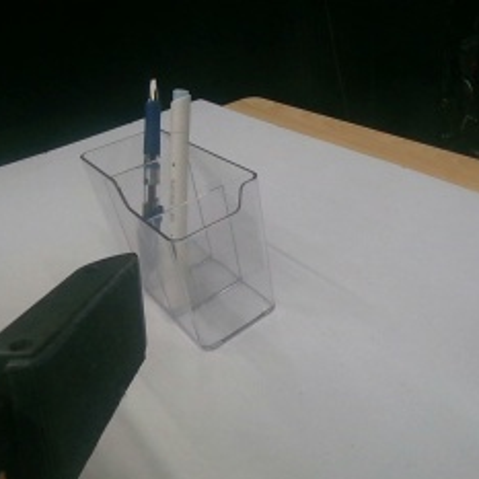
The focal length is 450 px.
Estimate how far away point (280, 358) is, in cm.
27.5
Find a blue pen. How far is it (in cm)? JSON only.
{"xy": [151, 155], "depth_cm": 32.6}
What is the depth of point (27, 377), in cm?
6.2
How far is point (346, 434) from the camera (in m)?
0.229
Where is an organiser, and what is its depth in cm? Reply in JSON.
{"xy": [196, 239], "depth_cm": 23.9}
